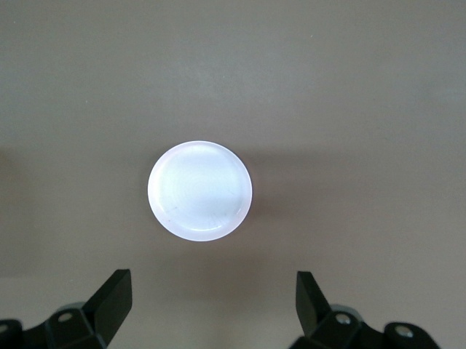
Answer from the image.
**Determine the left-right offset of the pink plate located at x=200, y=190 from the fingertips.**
0.048 metres left

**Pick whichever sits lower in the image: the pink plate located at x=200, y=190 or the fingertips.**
the fingertips

